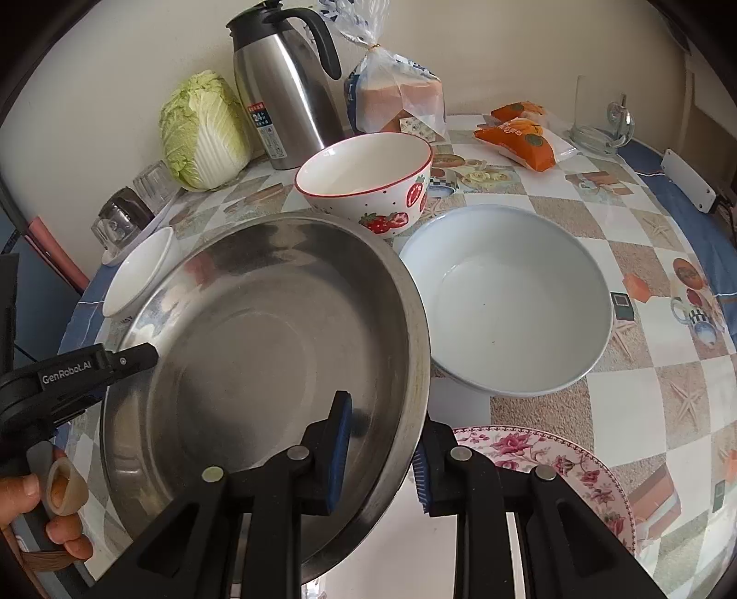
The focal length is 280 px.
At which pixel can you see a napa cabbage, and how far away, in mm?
(203, 134), 288 mm

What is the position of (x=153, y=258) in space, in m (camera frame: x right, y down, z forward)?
(-0.261, -0.079, 0.254)

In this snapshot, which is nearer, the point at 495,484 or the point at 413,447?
the point at 495,484

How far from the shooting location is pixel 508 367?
0.144 meters

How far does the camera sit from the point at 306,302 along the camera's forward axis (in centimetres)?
17.3

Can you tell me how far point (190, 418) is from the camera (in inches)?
5.90

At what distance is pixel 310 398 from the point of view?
0.471 ft

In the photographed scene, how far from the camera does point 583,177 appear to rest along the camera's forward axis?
0.230 metres

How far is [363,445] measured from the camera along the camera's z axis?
12.0 cm

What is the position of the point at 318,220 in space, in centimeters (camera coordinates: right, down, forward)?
(-3.4, -6.5, 16.4)

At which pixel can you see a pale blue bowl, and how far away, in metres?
[511,314], 0.156 metres

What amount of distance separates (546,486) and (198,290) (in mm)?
242

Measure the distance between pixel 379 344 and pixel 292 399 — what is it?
56 millimetres

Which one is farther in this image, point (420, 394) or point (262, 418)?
point (262, 418)

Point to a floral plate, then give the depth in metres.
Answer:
[589,478], 0.091 metres

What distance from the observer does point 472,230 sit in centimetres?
15.5

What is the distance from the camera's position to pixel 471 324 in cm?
16.0

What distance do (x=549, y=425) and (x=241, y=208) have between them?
15.54 inches

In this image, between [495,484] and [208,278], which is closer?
[495,484]

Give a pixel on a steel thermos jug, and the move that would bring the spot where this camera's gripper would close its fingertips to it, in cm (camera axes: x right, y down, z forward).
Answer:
(286, 92), offset (-11.5, -33.8, 13.3)

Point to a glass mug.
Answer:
(599,115)

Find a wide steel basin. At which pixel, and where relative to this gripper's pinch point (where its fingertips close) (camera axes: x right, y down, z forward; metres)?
[258, 346], offset (-0.073, -0.023, 0.038)

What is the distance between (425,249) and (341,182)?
152 millimetres
